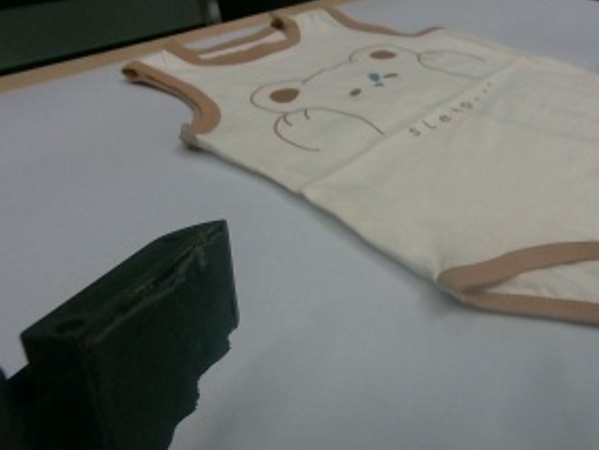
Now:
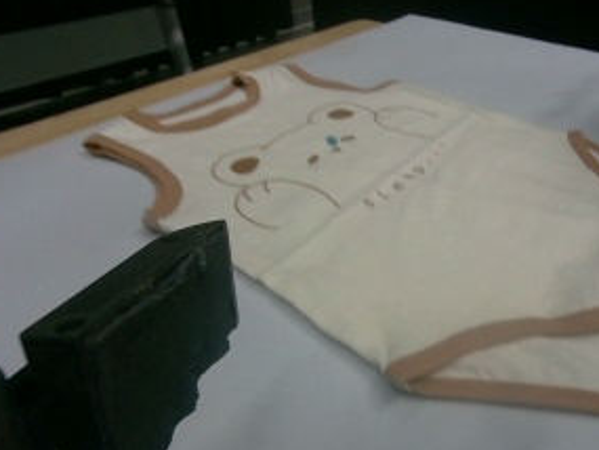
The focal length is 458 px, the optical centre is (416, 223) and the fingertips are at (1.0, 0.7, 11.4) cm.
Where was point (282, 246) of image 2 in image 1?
[324, 165]
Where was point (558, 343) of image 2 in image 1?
out of view
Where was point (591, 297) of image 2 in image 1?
out of view
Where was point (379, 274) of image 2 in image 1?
[427, 194]
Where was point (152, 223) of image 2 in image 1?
[190, 139]
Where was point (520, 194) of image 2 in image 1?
[576, 130]
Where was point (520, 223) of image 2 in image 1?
[577, 156]
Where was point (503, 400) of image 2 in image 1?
[567, 317]
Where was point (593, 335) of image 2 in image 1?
out of view
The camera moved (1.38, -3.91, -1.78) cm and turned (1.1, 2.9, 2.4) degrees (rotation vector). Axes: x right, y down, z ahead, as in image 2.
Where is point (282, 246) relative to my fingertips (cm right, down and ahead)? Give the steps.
Match in image 1: (324, 165)
Lens distortion: small
Without the rotation = (324, 165) rotated by (-1.1, -2.9, -2.4) degrees = (298, 178)
Disparity in y = 178 - 246 = -68 px
Pixels from centre = 178 - 223 = -45 px
Depth = (focal length * move down - pixels from centre * move ahead) / disparity = (458 * (-3.91) - (-45) * (-1.78)) / (-68) = (-1790.78 - 80.1) / (-68) = -1870.88 / (-68) = 27.5 cm
Right of the camera = (x - centre x) * depth / focal length = (282 - 416) * 27.5 / 458 = -8.0 cm
Down from the camera = (y - centre y) * depth / focal length = (246 - 223) * 27.5 / 458 = 1.4 cm
Offset = (right, down, depth) - fingertips = (-8.0, 1.4, 27.5) - (1.0, 0.7, 11.4) = (-9.0, 0.7, 16.1) cm
Between the fingers? no
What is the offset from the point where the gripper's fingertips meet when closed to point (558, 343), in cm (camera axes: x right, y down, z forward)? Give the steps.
Match in image 1: out of view, so can't triangulate
Depth ~ 22.1 cm
Right of the camera = (x - centre x) * depth / focal length = (558 - 416) * 22.1 / 458 = 6.9 cm
Down from the camera = (y - centre y) * depth / focal length = (343 - 223) * 22.1 / 458 = 5.8 cm
Offset = (right, down, depth) - fingertips = (6.9, 5.8, 22.1) - (1.0, 0.7, 11.4) = (5.9, 5.1, 10.7) cm
Between the fingers? no
